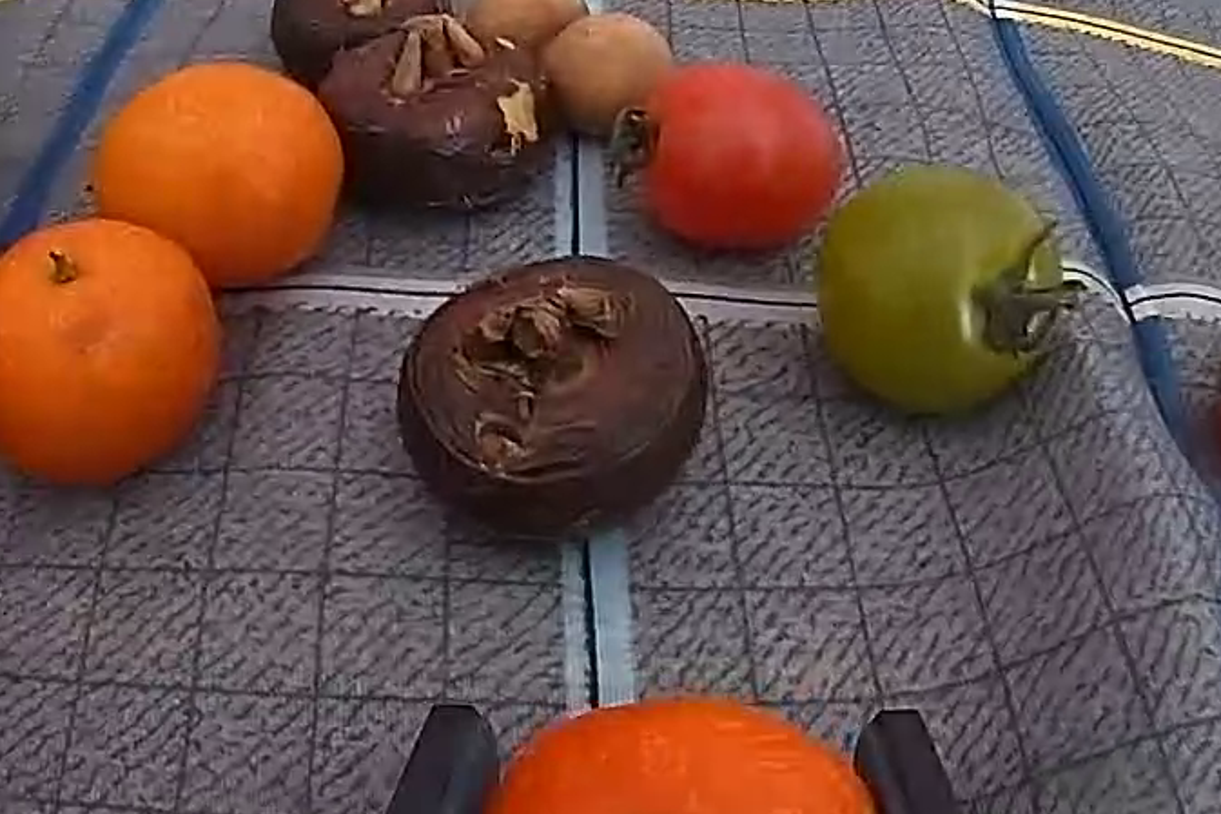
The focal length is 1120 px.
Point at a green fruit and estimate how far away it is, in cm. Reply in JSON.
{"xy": [942, 283], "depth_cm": 15.0}
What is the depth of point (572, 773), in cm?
9.8
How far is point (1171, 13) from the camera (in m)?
0.284
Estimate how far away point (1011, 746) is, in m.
0.126
